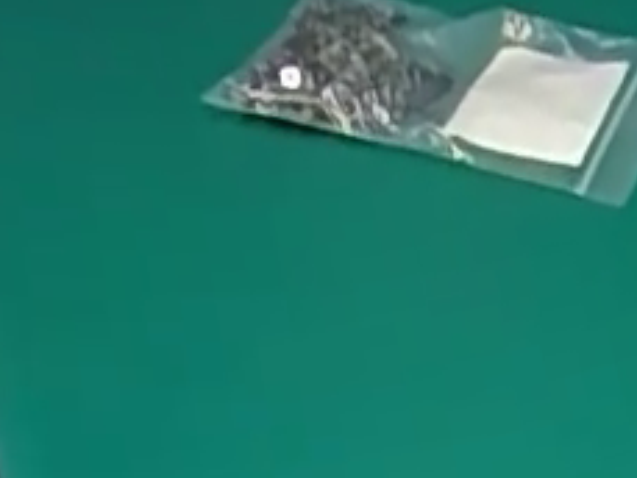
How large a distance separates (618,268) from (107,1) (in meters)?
0.42

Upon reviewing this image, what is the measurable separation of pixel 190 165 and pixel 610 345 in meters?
0.17

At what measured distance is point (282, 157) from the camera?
22.32 inches

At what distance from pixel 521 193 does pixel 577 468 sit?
0.563ft

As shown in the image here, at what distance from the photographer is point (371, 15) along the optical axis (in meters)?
0.58

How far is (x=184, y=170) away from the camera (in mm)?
596

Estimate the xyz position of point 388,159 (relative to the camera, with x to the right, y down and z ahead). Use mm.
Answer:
(24, -27, 541)

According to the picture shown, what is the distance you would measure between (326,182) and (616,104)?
107mm

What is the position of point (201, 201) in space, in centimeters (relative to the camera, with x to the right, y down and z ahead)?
(-4.4, -1.4, 60.1)

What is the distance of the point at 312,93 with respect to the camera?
21.39 inches

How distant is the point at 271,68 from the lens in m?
0.57

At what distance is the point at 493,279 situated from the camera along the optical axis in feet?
1.87

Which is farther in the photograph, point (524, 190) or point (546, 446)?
point (546, 446)

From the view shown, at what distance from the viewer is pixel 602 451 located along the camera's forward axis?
642 millimetres

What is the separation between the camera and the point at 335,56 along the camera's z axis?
0.55 metres

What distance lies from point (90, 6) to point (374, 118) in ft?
1.21

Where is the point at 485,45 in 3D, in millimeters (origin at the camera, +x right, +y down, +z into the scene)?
(62, -72, 585)

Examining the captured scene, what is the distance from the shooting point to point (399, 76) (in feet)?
1.85

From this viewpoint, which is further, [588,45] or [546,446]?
[546,446]

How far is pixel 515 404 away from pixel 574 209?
0.409ft
